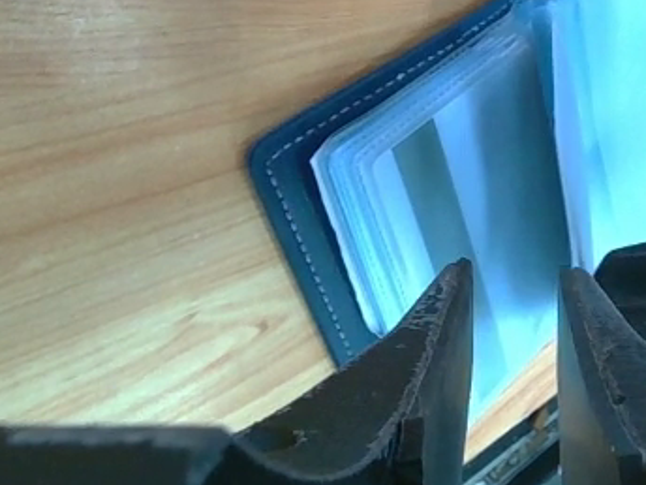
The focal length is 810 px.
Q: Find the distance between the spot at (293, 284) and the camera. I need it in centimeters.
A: 18.5 centimeters
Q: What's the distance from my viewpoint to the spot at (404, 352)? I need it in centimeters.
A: 10.1 centimeters
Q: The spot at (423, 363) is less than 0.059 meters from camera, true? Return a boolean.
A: False
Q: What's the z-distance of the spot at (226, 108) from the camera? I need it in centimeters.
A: 16.0 centimeters
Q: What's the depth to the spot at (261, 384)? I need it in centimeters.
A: 18.8 centimeters
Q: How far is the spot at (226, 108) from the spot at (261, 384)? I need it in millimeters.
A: 63 millimeters
